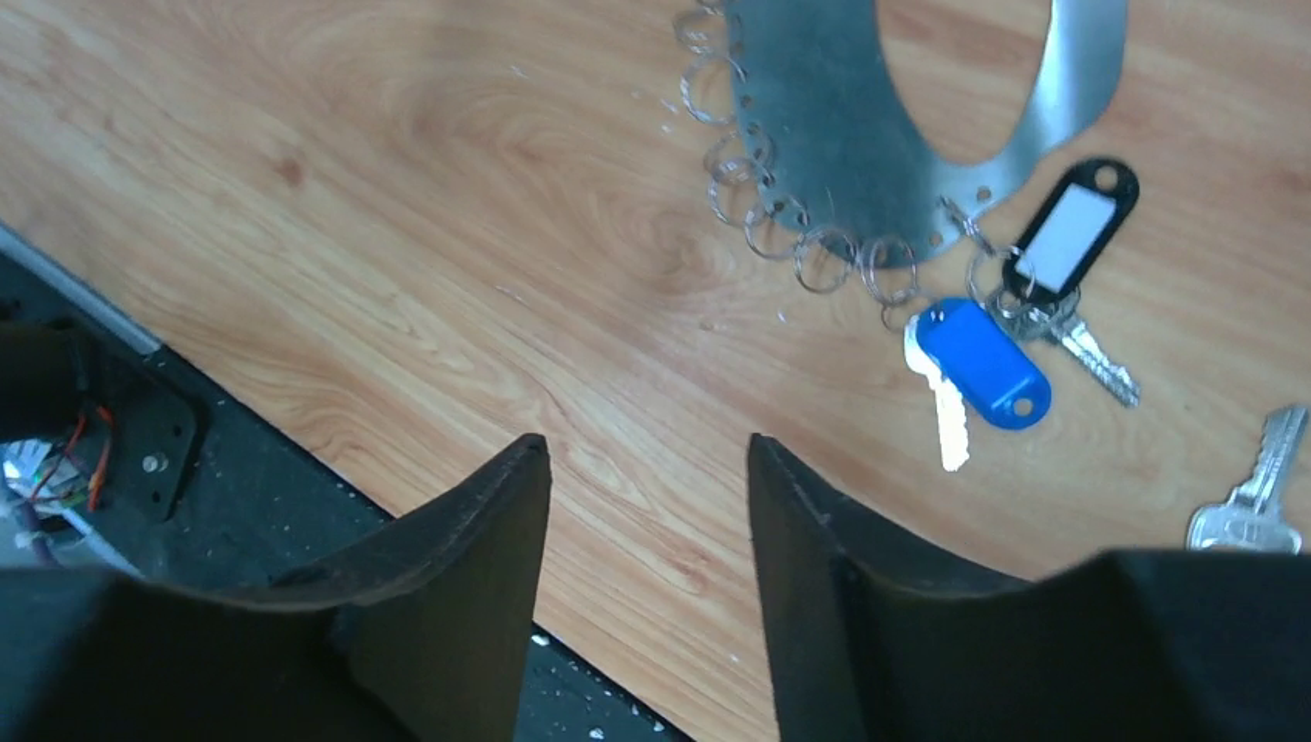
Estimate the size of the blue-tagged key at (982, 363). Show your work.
Actual span ≈ 4.7 cm
Endpoints: (932, 308), (1035, 421)
Span in pixels = √((1035 - 932)² + (421 - 308)²) = 153 px
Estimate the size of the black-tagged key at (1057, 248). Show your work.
Actual span ≈ 4.8 cm
Endpoints: (1022, 299), (1119, 161)
Span in pixels = √((1119 - 1022)² + (299 - 161)²) = 169 px
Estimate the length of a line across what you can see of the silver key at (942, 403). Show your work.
Actual span ≈ 5.1 cm
Endpoints: (912, 317), (963, 463)
Span in pixels = √((963 - 912)² + (463 - 317)²) = 155 px
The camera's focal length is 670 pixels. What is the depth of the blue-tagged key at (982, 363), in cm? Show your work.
Distance from the camera = focal length × actual span / span in pixels = 670 × 4.7 / 153 = 20.6 cm
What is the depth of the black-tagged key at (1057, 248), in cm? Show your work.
Distance from the camera = focal length × actual span / span in pixels = 670 × 4.8 / 169 = 19.0 cm
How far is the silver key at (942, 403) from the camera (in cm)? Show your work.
Distance from the camera = focal length × actual span / span in pixels = 670 × 5.1 / 155 = 22.0 cm
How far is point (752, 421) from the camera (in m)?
0.24
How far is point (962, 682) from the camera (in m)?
0.05
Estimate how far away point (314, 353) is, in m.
0.31
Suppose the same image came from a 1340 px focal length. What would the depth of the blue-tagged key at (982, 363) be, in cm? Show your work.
Distance from the camera = focal length × actual span / span in pixels = 1340 × 4.7 / 153 = 41.2 cm
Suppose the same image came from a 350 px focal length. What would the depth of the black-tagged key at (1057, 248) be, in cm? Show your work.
Distance from the camera = focal length × actual span / span in pixels = 350 × 4.8 / 169 = 9.9 cm
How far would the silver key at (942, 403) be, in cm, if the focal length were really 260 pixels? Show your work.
Distance from the camera = focal length × actual span / span in pixels = 260 × 5.1 / 155 = 8.6 cm
